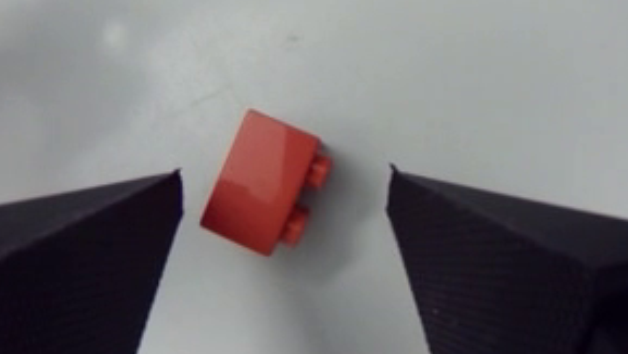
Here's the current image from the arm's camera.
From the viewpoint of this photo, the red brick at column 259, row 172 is 4.6 inches away.
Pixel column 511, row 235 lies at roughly 2.9 inches from the camera.
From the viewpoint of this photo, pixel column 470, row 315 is 3.5 inches away.
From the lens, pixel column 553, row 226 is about 2.9 inches away.
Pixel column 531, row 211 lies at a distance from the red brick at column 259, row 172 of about 2.5 inches.
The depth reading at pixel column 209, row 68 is 5.8 inches.
